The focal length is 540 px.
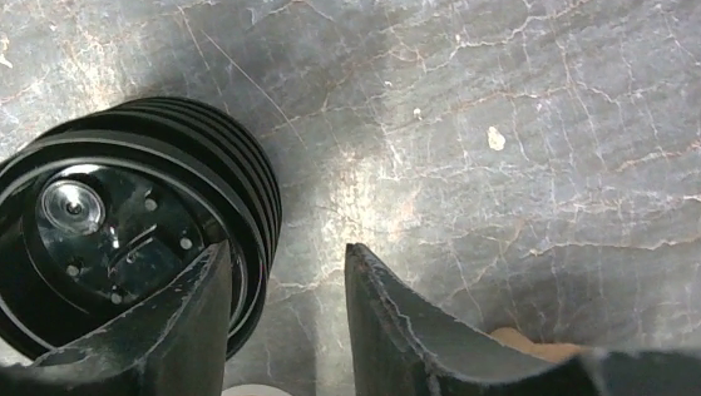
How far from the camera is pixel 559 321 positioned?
267 mm

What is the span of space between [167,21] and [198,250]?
0.326ft

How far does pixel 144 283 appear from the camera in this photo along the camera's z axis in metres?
0.17

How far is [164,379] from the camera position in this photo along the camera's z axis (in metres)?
0.07

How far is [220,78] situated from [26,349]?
12.0cm

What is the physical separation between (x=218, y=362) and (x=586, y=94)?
181 mm

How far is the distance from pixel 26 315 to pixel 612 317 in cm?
24.9

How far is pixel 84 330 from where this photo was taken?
17.1cm

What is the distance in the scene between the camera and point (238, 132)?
0.647 ft

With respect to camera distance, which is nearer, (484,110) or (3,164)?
(3,164)

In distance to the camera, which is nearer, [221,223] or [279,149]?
[221,223]

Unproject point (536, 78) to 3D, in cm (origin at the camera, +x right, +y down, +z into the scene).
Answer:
(7.2, -4.7, 22.2)

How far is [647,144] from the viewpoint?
0.24 metres

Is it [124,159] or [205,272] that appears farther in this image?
[124,159]

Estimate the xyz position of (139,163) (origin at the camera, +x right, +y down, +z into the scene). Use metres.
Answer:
(-0.055, -0.009, 0.135)

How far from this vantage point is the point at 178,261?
0.16 metres

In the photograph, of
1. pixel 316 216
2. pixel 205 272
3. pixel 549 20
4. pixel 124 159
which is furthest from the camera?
pixel 316 216

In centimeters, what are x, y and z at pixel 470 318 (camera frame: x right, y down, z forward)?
(5.6, 5.7, 26.4)

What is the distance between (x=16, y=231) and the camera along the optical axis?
15.2cm

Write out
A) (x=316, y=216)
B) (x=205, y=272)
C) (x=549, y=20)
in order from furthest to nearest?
(x=316, y=216) → (x=549, y=20) → (x=205, y=272)

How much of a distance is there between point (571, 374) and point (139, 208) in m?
0.14

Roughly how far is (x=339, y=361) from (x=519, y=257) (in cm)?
9.9

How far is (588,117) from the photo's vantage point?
230mm
